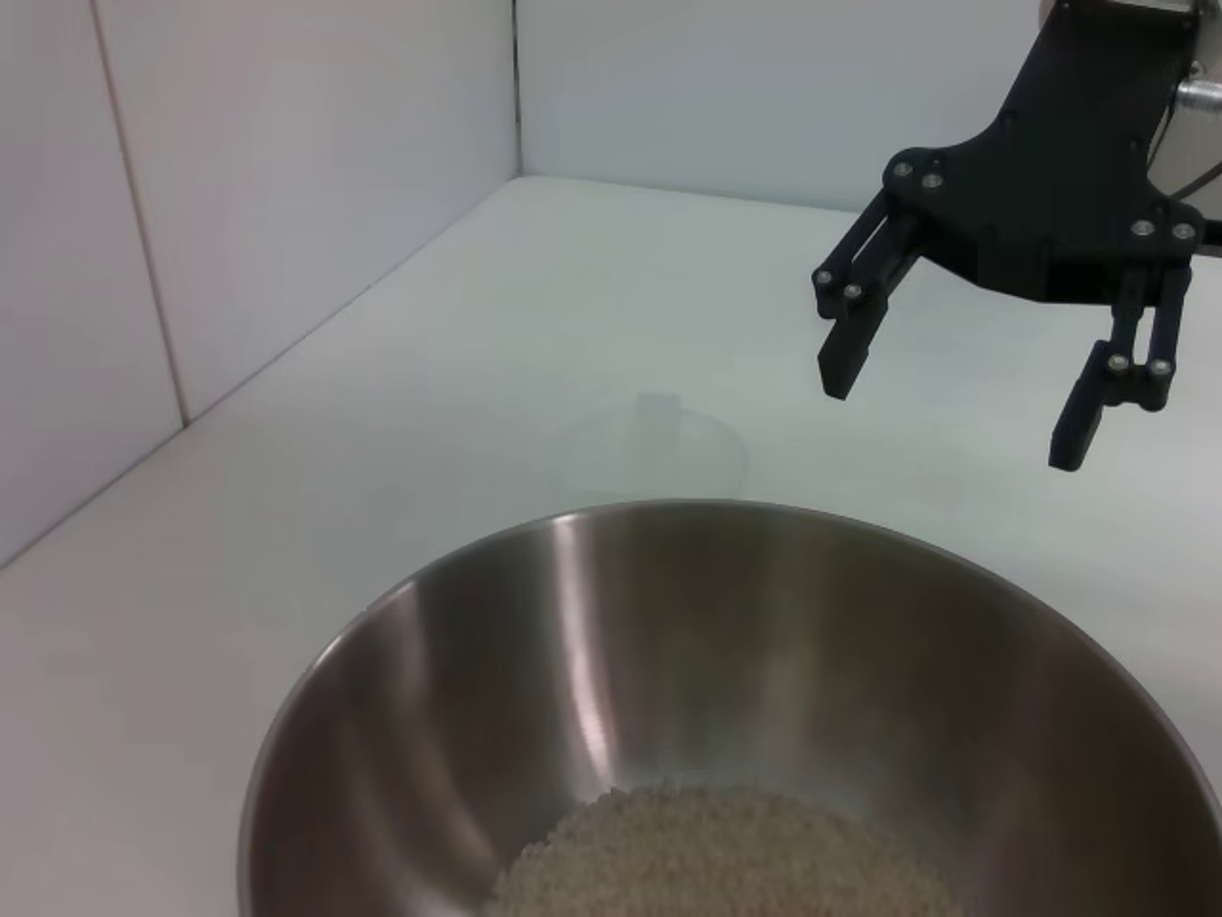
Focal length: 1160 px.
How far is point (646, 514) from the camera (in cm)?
36.5
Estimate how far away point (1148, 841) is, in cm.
28.9
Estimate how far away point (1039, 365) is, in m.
0.623
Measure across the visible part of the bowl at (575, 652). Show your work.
Physical size ≈ 21.8 cm
Edges: (281, 708), (1158, 708)
Size in the image = 1158 − 281 = 877 px
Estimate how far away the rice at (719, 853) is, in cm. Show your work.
Physical size ≈ 11.5 cm
Edges: (524, 853), (904, 853)
Size in the image = 904 − 524 = 380 px
Depth = focal length × physical size / size in the image = 1160 × 11.5 / 380 = 35.1 cm
